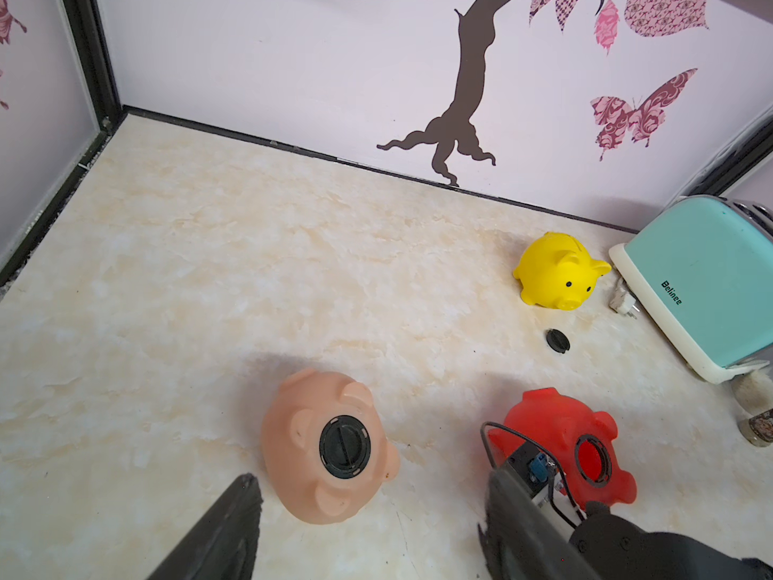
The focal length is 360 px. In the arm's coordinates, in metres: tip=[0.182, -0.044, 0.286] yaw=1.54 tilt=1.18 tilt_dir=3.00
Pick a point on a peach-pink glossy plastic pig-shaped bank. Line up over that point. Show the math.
Peach-pink glossy plastic pig-shaped bank: at (330, 454)
Where the gripper would land: (283, 576)
Gap right in the picture ≈ 0.019 m
Gap up in the picture ≈ 0.066 m
Picture right, in the arm's axes = (cos(yaw), sin(yaw)) = (cos(1.54), sin(1.54)) = (0.031, 1.000)
Picture up, in the arm's axes = (-sin(yaw), cos(yaw)) = (-1.000, 0.031)
Move = gap right × picture right + gap up × picture up = 0.019 × (0.031, 1.000) + 0.066 × (-1.000, 0.031) = (-0.065, 0.021) m
Goal = tip + move = (0.182, -0.044) + (-0.065, 0.021) = (0.117, -0.023) m
Distance to move = √((-0.065)² + 0.021²) = 0.068 m
Lined up already (within 0.02 m)? 0.068 ≥ 0.02, so no
